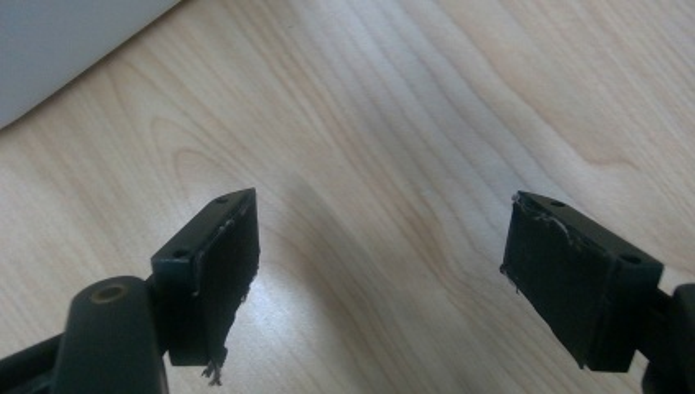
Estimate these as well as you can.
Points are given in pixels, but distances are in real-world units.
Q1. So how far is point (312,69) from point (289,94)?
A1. 1.3 cm or so.

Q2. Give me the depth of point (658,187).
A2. Estimated at 13.1 cm.

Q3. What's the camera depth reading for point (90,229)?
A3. The depth is 12.7 cm.

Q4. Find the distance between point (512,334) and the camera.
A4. Approximately 12.8 cm.

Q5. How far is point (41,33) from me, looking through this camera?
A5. 10.3 cm.

